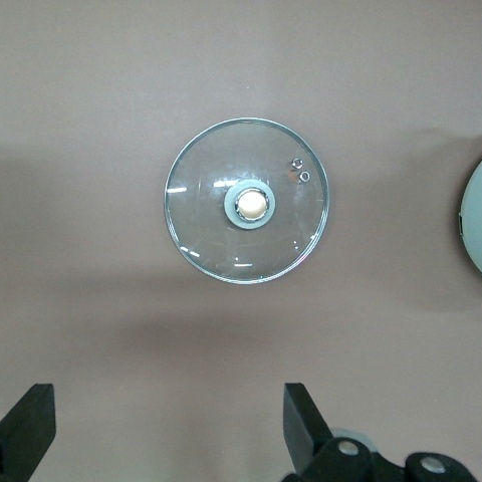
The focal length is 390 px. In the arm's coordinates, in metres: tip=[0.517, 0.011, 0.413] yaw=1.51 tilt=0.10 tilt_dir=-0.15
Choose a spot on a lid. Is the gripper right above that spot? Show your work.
Lid: at (246, 190)
Spot straight below the gripper: (190, 234)
Error right in the image ≈ 0.076 m
Error up in the image ≈ 0.066 m
Image right, in the arm's axes = (cos(yaw), sin(yaw)) = (cos(1.51), sin(1.51)) = (0.061, 0.998)
Image up, in the arm's axes = (-sin(yaw), cos(yaw)) = (-0.998, 0.061)
Move = error right × image right + error up × image up = 0.076 × (0.061, 0.998) + 0.066 × (-0.998, 0.061) = (-0.061, 0.080) m
New position = tip + move = (0.517, 0.011) + (-0.061, 0.080) = (0.456, 0.091) m
Length of the move = √((-0.061)² + 0.080²) = 0.101 m
Lined up (within 0.02 m)? 0.101 ≥ 0.02, so no
